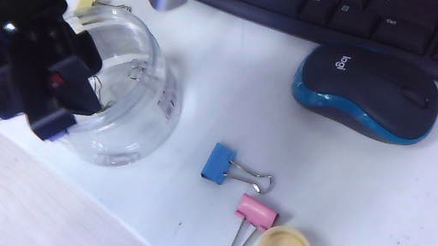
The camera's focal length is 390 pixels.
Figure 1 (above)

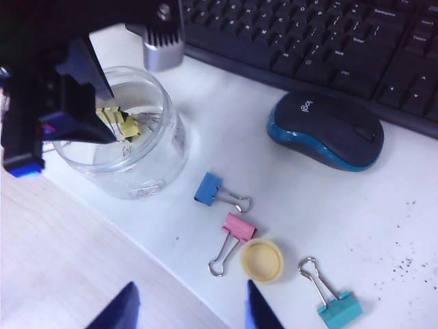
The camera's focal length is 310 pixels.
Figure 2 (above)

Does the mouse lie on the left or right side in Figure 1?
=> Right
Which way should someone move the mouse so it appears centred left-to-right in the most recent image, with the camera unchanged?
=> Left
